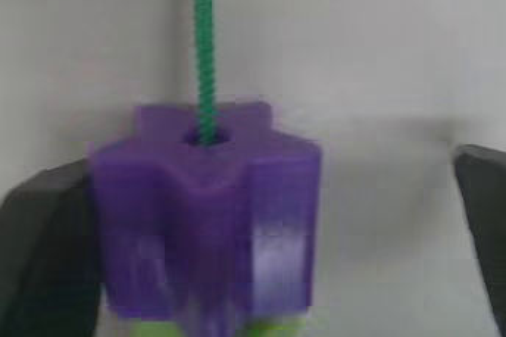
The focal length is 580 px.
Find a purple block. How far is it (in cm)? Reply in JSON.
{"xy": [203, 227], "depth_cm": 7.7}
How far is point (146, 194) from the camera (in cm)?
8.2
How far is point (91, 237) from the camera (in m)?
0.083
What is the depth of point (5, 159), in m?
0.101
